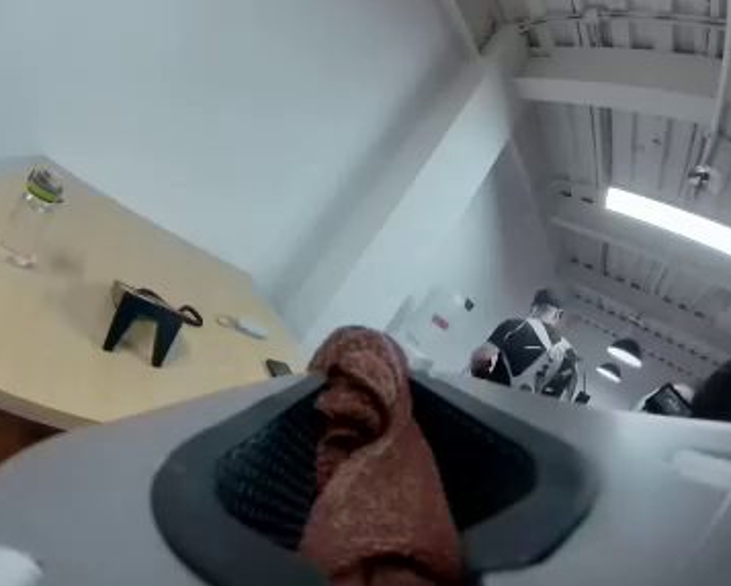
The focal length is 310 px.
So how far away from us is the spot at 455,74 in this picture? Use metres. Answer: roughly 1.50 m
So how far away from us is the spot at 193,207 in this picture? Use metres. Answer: roughly 1.13 m
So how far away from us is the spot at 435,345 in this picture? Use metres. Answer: roughly 2.03 m
